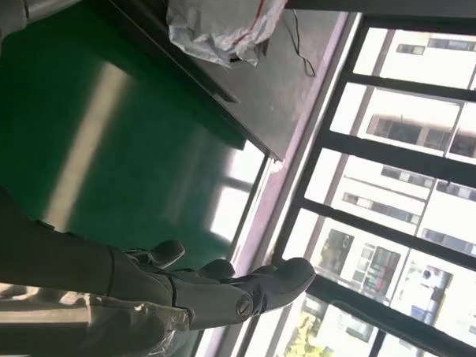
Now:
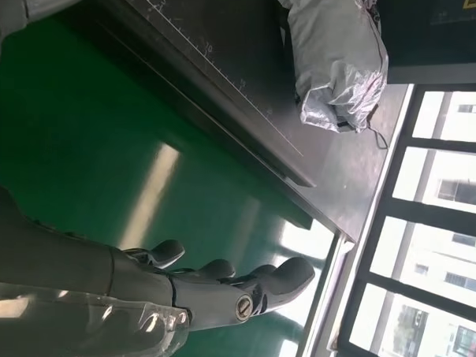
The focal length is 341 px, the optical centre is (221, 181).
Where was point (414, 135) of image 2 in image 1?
[355, 71]
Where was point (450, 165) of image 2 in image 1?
[385, 103]
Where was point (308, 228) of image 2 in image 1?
[241, 148]
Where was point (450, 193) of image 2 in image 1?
[384, 130]
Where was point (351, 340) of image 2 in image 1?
[285, 258]
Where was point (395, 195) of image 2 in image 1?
[332, 128]
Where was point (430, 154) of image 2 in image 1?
[368, 91]
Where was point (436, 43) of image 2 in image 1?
out of view
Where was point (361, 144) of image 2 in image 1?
[289, 69]
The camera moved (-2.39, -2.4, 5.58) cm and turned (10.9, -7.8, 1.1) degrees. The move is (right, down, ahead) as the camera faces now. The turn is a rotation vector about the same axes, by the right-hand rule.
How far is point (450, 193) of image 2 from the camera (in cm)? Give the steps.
Same point in image 1: (384, 130)
Lens distortion: small
Without the rotation = (384, 130) rotated by (-10.9, 7.8, -1.1) degrees = (443, 190)
Disparity in x = 443 - 450 = -7 px, too small to triangulate
Depth: about 178.3 cm
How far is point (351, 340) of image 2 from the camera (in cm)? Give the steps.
Same point in image 1: (285, 258)
Lens distortion: small
Without the rotation = (285, 258) rotated by (-10.9, 7.8, -1.1) degrees = (343, 333)
Disparity in x = 343 - 351 = -8 px, too small to triangulate
Depth: about 176.3 cm
